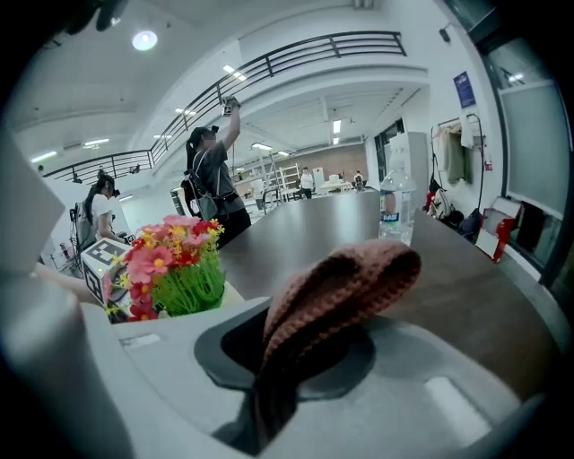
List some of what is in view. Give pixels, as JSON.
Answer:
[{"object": "cloth", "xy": [345, 287]}]

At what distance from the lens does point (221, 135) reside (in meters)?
2.54

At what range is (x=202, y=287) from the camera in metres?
0.13

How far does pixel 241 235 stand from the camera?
581mm
